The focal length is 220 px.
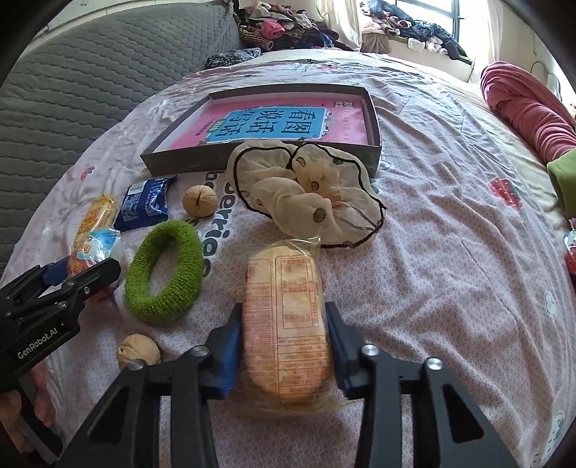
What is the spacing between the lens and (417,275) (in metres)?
0.129

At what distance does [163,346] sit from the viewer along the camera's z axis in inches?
4.55

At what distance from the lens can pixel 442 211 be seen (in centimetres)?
16.1

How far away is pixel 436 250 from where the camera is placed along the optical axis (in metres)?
0.140

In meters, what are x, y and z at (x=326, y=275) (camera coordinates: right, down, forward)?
(0.026, 0.015, 0.137)

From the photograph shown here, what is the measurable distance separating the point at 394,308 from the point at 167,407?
15.0 centimetres

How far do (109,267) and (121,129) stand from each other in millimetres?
548

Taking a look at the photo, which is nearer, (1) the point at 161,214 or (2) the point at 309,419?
(2) the point at 309,419

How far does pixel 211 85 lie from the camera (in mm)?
485

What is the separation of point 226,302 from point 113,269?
0.099 meters

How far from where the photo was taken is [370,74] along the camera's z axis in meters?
0.436

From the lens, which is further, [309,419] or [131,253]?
[131,253]

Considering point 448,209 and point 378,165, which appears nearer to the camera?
point 448,209

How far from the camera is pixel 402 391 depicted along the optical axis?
0.063m

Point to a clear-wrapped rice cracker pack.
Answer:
(288, 324)

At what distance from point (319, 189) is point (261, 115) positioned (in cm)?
23.9

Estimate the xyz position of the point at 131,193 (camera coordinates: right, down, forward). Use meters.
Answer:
(-0.178, -0.067, 0.204)

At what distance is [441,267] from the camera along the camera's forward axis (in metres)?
0.130
